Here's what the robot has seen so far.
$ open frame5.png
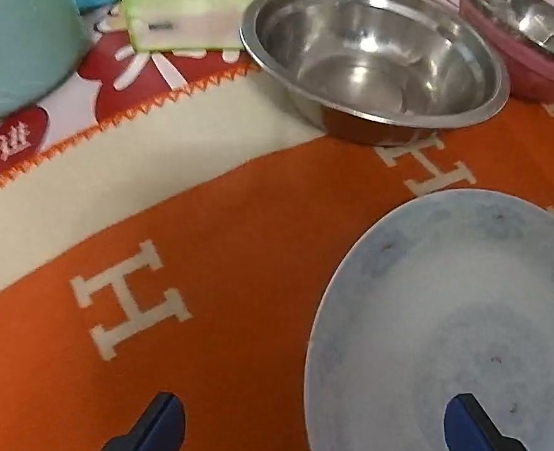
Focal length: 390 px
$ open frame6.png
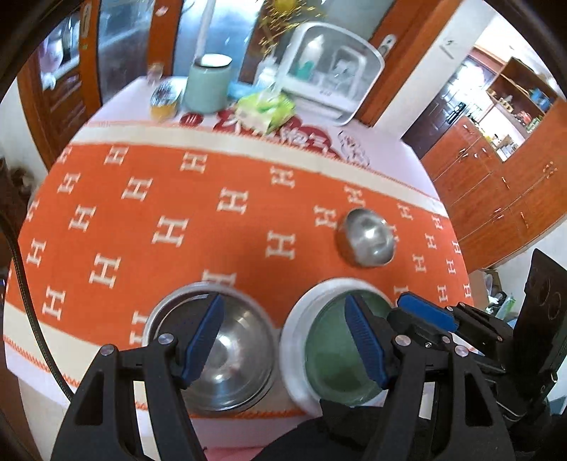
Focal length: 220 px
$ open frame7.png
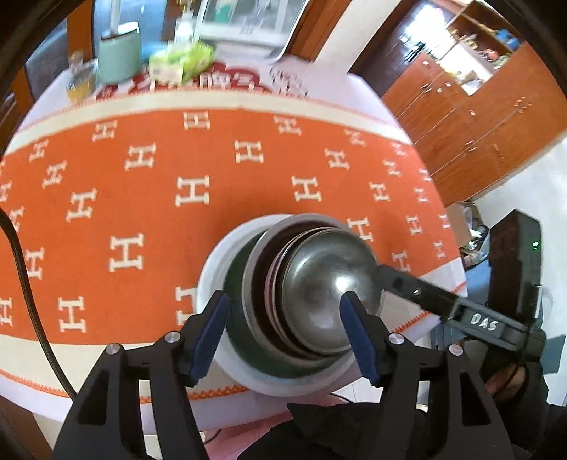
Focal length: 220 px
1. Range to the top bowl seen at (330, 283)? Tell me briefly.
Depth: 0.183 metres.
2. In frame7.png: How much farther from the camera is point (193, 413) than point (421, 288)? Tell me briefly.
Approximately 0.043 metres.
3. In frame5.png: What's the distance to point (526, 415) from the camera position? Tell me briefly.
About 0.138 metres.
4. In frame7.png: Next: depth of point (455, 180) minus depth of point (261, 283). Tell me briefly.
Point (455, 180) sits 1.165 metres further back.
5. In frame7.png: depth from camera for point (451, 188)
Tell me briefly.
The depth is 1.392 metres.
